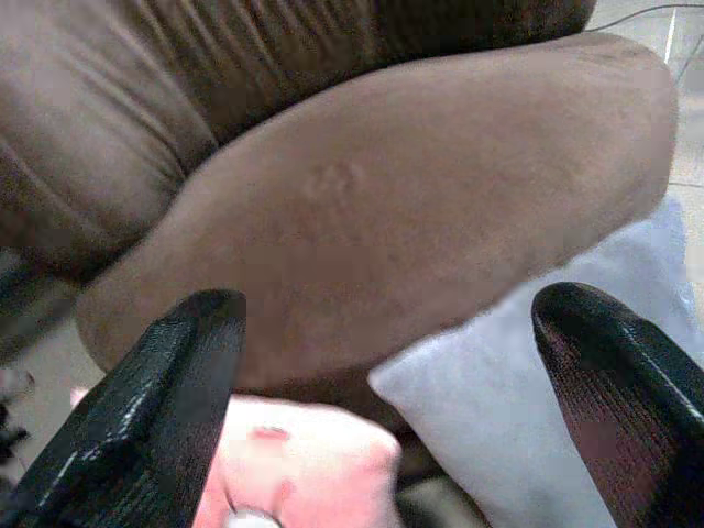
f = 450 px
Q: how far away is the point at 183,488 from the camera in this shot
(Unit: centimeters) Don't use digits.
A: Seven centimetres.
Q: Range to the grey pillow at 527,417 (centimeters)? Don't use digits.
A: Thirty centimetres.
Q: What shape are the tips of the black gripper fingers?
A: Rounded
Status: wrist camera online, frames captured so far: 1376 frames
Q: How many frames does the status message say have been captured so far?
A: The status message says 1376 frames have been captured so far.
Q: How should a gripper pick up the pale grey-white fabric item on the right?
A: Pinch a corner and lift gently
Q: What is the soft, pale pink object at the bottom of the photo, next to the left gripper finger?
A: A plush item or cushion
